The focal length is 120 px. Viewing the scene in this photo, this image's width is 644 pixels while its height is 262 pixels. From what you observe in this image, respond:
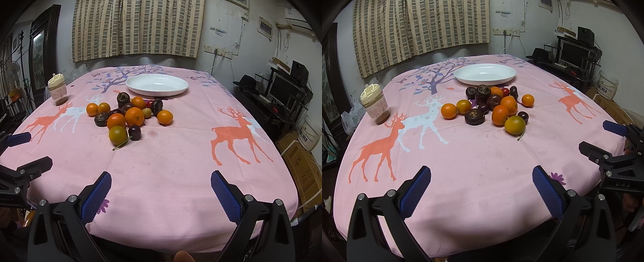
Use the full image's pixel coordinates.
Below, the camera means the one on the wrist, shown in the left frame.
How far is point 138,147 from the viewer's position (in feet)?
0.770

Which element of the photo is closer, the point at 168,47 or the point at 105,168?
the point at 105,168

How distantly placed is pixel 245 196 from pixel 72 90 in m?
0.697

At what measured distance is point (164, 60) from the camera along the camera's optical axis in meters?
1.142

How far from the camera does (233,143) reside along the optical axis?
25.4 cm

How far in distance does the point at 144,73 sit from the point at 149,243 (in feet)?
2.441

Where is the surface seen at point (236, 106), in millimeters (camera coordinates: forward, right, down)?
(399, 284, -116)

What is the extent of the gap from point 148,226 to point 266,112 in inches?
45.90

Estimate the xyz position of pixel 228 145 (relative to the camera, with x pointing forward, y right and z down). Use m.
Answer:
(0.250, 0.148, 0.018)

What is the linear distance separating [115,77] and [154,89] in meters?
0.305

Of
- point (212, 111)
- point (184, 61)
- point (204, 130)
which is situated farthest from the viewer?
point (184, 61)

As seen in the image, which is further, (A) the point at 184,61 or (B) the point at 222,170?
(A) the point at 184,61

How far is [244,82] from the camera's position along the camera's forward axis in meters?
1.008

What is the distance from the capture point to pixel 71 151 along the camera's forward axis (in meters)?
0.212

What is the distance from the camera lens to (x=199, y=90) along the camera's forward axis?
49.0 cm

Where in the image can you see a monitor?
(282, 90)

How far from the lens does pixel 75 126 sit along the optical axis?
0.903 feet

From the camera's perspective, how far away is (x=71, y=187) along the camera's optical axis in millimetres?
148
